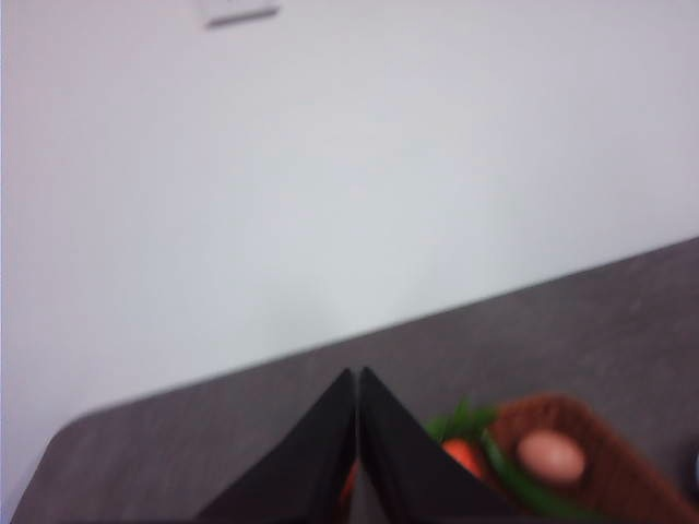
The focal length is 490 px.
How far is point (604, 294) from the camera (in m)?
0.78
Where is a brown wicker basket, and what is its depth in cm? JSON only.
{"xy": [612, 460], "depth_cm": 43.8}
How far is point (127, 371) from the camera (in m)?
0.74
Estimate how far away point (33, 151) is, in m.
0.62
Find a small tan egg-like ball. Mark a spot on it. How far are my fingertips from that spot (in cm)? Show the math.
Where the fingertips would meet: pixel (361, 381), depth ≈ 12.3 cm
Small tan egg-like ball: pixel (552, 456), depth ≈ 45.2 cm
Forward = object depth − fingertip depth = 45.2 − 12.3 = 32.9 cm
Right of the fingertips ≈ 17.5 cm
Down from the fingertips ≈ 14.6 cm
Distance = √(forward² + right² + down²) = √(32.9² + 17.5² + 14.6²) = 40.0 cm
